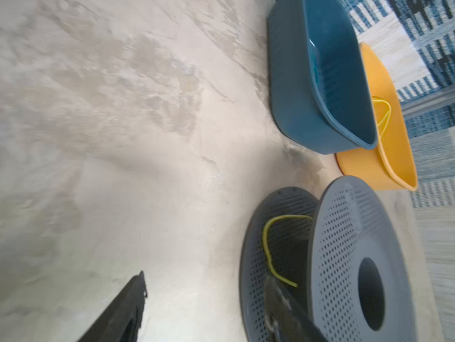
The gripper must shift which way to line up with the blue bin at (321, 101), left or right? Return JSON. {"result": "right"}
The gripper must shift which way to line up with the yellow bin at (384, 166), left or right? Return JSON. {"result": "right"}
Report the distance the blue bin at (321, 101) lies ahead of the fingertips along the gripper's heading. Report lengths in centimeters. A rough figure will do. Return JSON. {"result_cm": 15}
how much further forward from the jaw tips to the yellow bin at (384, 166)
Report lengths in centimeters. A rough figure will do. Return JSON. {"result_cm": 20}
